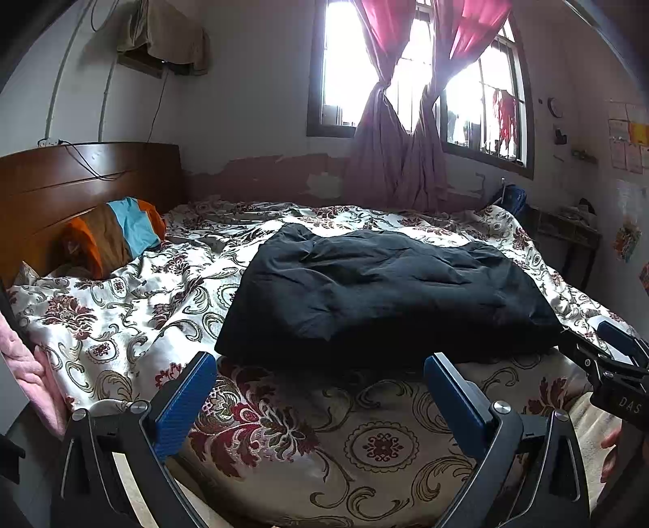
[request] depth from camera for point (477, 276)
Give it in mm. No need to be exact. Tell me briefly.
[reply] 335 mm.
[request] Estimate the distance between the camera and point (506, 141). Give it in mm. No need to be exact. Tell me briefly.
[reply] Looks like 1273 mm.
[request] Give me the range from the camera to point (461, 261). Give it in mm. No need to be exact. Answer in a sentence.
[reply] The depth is 384 mm.
